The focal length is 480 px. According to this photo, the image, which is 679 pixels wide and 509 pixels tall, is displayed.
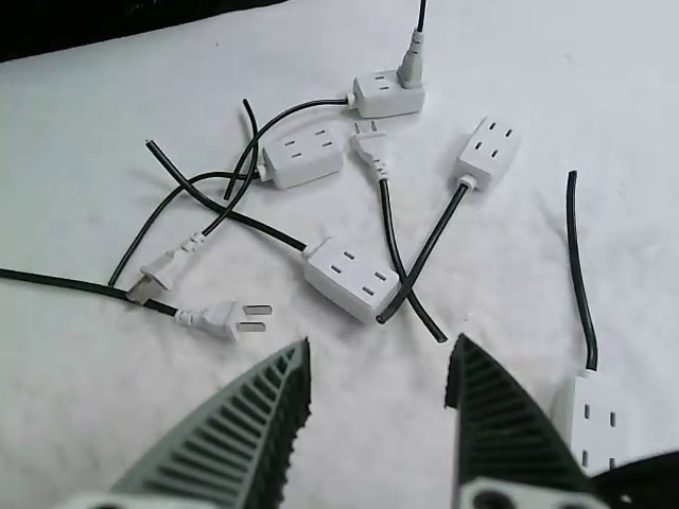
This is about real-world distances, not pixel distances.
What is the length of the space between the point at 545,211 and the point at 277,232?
5.85 inches

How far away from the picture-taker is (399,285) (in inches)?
9.70

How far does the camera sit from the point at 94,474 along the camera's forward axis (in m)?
0.214

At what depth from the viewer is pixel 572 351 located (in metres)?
0.237

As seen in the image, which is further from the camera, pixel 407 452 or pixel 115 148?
pixel 115 148

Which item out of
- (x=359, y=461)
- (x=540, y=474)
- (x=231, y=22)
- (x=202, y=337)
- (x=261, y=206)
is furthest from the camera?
(x=231, y=22)

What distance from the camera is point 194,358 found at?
0.773 ft

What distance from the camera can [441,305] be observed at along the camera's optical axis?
9.67 inches

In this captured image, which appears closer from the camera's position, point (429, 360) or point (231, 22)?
point (429, 360)

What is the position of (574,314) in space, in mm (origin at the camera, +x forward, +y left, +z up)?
(245, -124, -33)

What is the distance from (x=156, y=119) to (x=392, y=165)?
15.2 cm

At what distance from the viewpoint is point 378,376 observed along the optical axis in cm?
23.1

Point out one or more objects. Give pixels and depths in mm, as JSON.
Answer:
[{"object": "loose plug", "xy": [229, 315], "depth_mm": 237}]

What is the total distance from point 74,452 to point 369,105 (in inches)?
9.41

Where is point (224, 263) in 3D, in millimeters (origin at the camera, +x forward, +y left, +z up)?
(257, 56, -7)

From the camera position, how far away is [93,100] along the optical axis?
12.33 inches

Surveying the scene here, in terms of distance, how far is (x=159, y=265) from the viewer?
0.247 meters

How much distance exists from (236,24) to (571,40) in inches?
8.99
